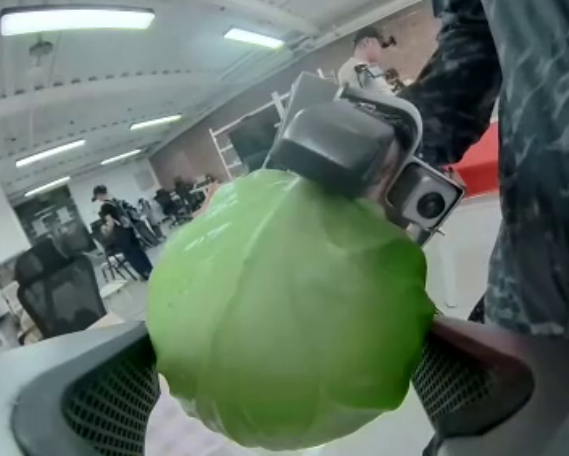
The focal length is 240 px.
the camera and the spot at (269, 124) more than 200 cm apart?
Yes

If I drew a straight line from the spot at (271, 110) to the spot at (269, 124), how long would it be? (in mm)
286

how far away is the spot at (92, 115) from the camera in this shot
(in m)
3.332

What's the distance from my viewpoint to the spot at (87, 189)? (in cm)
480.6

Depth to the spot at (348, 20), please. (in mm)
3155

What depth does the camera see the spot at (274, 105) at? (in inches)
167.6

